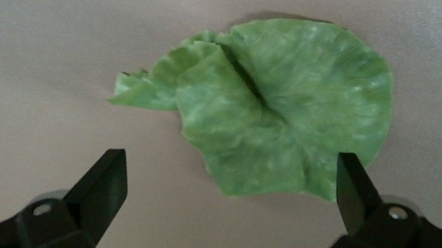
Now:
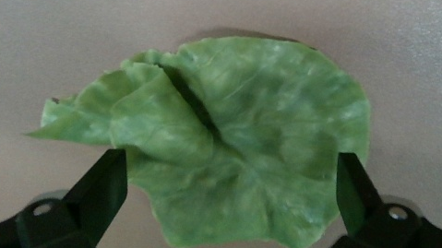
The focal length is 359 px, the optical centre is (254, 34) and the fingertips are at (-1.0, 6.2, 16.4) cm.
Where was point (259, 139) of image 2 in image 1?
[298, 105]
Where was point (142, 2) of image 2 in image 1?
out of view
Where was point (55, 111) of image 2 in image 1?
[127, 82]
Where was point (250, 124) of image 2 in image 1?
[291, 92]
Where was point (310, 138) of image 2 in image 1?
[342, 104]
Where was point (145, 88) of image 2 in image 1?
[206, 61]
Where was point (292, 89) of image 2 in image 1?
[326, 63]
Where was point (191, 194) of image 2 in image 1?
[240, 152]
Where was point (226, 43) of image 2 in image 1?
[272, 24]
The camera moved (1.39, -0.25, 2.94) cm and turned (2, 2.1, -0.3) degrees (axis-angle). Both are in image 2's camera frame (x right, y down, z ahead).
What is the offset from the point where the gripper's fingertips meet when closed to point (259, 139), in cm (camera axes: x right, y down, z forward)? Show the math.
In image 1: (298, 105)
Lens distortion: small
Corrected for the turn = (298, 105) rotated by (-2, -2.1, 0.3) degrees = (285, 118)
Disparity in x = 285 − 259 = 26 px
Pixels from centre = 285 − 254 = 31 px
Depth = (focal length × move right − pixels from centre × move ahead) / disparity = (359 × 1.39 − 31 × 2.94) / 26 = (499.01 − 91.14) / 26 = 407.87 / 26 = 15.7 cm
Right of the camera = (x − centre x) × depth / focal length = (259 − 254) × 15.7 / 359 = 0.2 cm
Down from the camera = (y − centre y) × depth / focal length = (139 − 34) × 15.7 / 359 = 4.6 cm
Offset = (right, down, depth) − fingertips = (0.2, 4.6, 15.7) − (-1.0, 6.2, 16.4) = (1.2, -1.6, -0.7) cm
Is that point where the fingertips would close? maybe
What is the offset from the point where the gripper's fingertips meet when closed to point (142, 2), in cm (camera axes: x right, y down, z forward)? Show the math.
In image 1: out of view, so can't triangulate
Depth ≈ 15.5 cm
Right of the camera = (x − centre x) × depth / focal length = (142 − 254) × 15.5 / 359 = -4.8 cm
Down from the camera = (y − centre y) × depth / focal length = (2 − 34) × 15.5 / 359 = -1.4 cm
Offset = (right, down, depth) − fingertips = (-4.8, -1.4, 15.5) − (-1.0, 6.2, 16.4) = (-3.8, -7.6, -0.9) cm
Is that point where the fingertips would close? no
